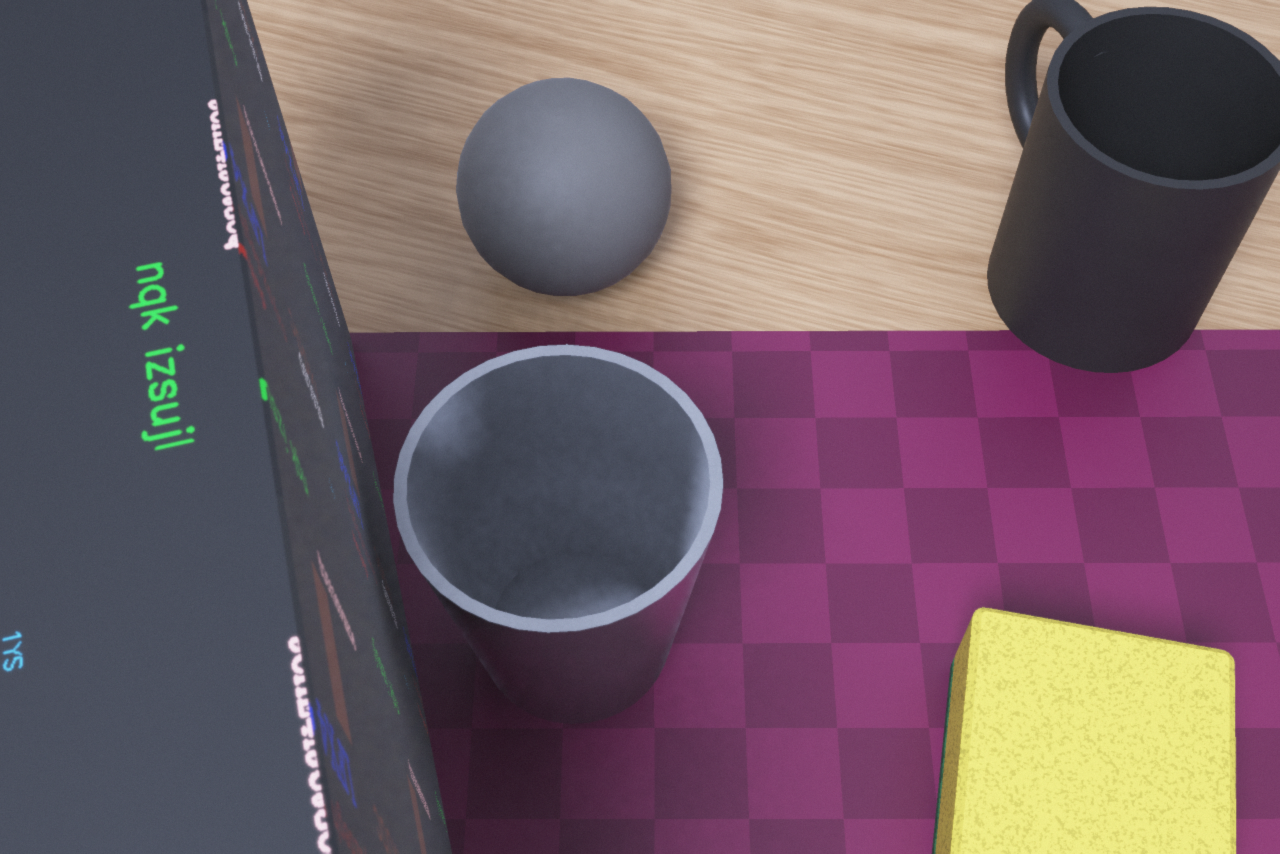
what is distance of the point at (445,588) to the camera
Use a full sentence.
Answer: Seen from the camera, the point at (445,588) lies at a depth of 0.324 m.
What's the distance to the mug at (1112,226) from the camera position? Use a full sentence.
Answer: In camera coordinates, the mug at (1112,226) has a depth of 0.402 m.
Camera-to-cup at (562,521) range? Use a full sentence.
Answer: The distance between the camera and the cup at (562,521) comes out to 0.409 m.
